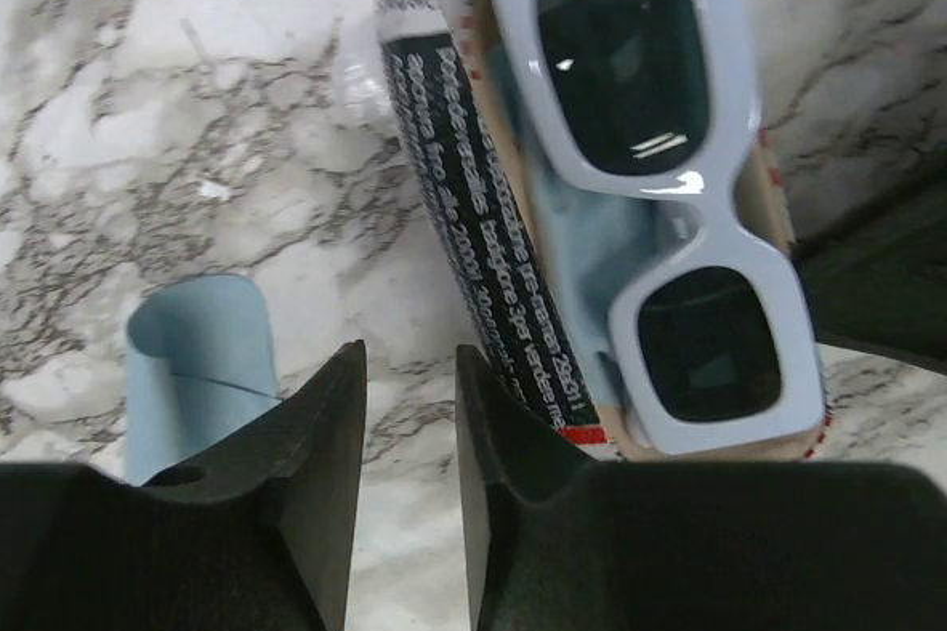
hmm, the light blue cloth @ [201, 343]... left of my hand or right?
left
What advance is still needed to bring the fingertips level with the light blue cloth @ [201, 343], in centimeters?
2.6 centimeters
